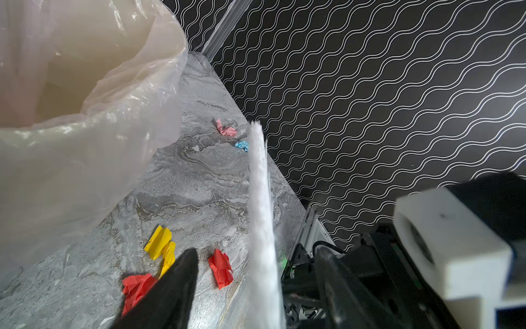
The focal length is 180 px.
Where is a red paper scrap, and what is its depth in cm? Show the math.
Pixel: (218, 261)
Edges: (214, 251), (228, 284)
Size in pixels = sqrt((228 - 214)^2 + (284 - 251)^2) = 36 px
True size ≈ 7.3 cm
Depth = focal length * true size / size in pixels = 180 * 7.3 / 36 = 36.5 cm
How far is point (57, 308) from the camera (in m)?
0.228
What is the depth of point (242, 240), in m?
0.464
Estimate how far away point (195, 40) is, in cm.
68.6
